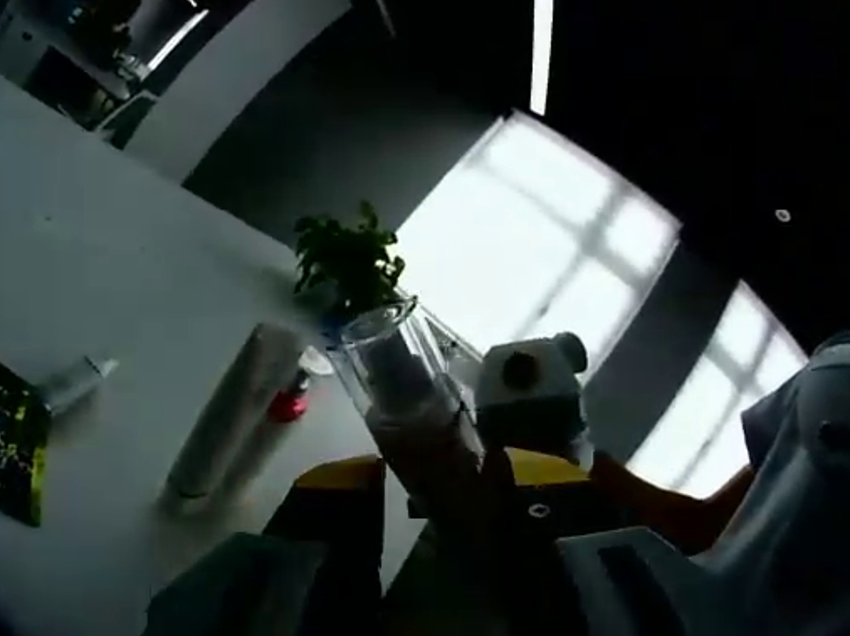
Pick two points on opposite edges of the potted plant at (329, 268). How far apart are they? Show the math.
Actual size ≈ 28.2 cm
Edge pixels: (298, 279), (387, 249)
Size in pixels = √((387 - 298)² + (279 - 249)²) = 94 px
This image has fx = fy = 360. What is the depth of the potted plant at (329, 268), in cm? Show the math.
Depth = focal length · actual size / size in pixels = 360 · 28.2 / 94 = 108.0 cm
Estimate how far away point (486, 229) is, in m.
2.609
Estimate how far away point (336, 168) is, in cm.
277.1
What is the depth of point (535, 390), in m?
0.237
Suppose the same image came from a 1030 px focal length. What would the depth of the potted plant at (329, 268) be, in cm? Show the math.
Depth = focal length · actual size / size in pixels = 1030 · 28.2 / 94 = 309.0 cm
